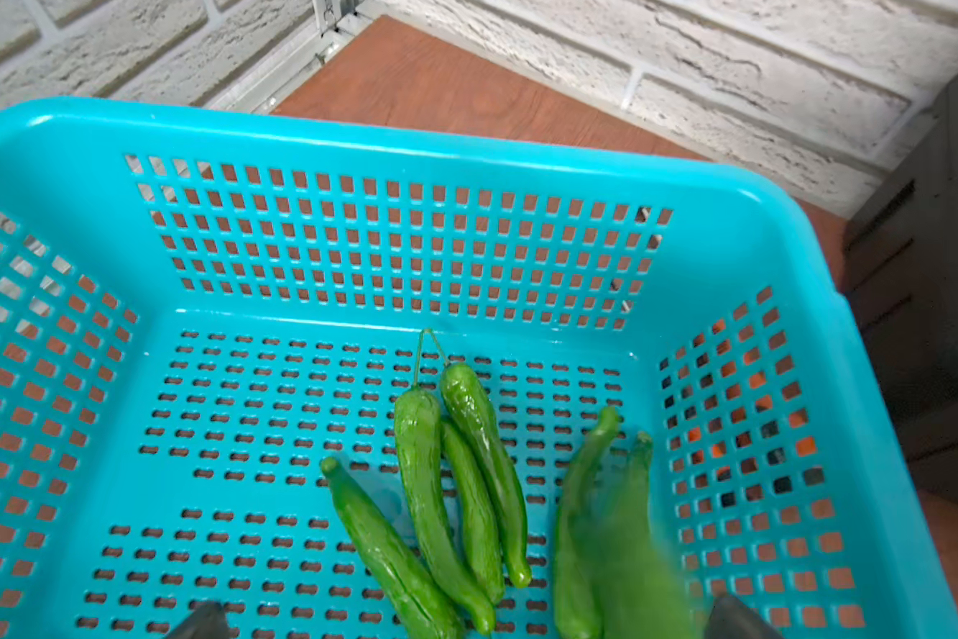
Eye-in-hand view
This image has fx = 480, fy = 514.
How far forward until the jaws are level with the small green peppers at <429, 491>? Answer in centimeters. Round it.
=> 11
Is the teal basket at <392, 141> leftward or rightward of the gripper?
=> left
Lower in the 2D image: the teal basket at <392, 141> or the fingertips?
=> the fingertips
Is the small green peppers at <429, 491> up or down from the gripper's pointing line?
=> down
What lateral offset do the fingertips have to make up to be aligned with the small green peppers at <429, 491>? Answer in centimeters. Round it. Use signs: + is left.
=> 2
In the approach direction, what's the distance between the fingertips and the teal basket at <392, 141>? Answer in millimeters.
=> 160
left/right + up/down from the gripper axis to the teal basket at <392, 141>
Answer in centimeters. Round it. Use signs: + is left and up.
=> 4, 6
